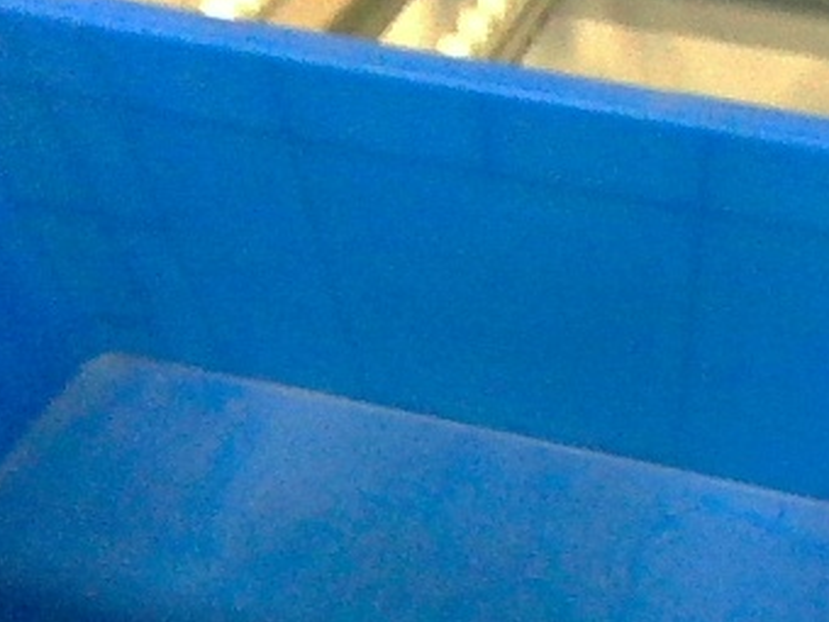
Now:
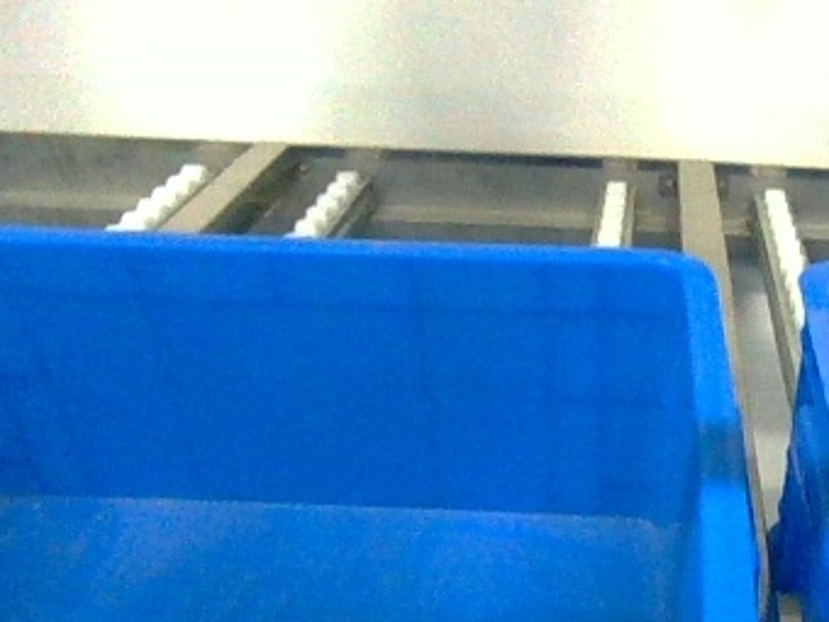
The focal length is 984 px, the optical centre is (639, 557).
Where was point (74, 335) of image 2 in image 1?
[195, 176]
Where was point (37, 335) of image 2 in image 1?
[146, 169]
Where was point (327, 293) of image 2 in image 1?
[566, 169]
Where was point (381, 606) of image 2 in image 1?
[584, 619]
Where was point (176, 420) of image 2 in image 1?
[332, 306]
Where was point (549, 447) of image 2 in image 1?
out of view
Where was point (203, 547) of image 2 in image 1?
[358, 481]
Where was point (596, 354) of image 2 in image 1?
out of view
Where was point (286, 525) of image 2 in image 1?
[467, 462]
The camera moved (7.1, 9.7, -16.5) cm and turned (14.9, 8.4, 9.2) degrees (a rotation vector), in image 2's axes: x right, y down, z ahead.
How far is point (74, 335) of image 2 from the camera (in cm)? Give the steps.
Match in image 1: (195, 176)
Lens distortion: small
With the camera's turn undone = (195, 176) rotated by (-14.9, -8.4, -9.2) degrees = (2, 517)
Shift in y = 517 - 335 = 182 px
Pixels from centre = 517 - 557 = -40 px
Depth = (focal length * move down - pixels from centre * move ahead) / shift = (984 * 9.7 - (-40) * (-16.5)) / 182 = (9544.8 - 660) / 182 = 8884.8 / 182 = 48.8 cm
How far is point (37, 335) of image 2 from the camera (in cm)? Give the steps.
Match in image 1: (146, 169)
Lens distortion: small
With the camera's turn undone = (146, 169) rotated by (-14.9, -8.4, -9.2) degrees = (-53, 517)
Shift in y = 517 - 335 = 182 px
Pixels from centre = 517 - 557 = -40 px
Depth = (focal length * move down - pixels from centre * move ahead) / shift = (984 * 9.7 - (-40) * (-16.5)) / 182 = (9544.8 - 660) / 182 = 8884.8 / 182 = 48.8 cm
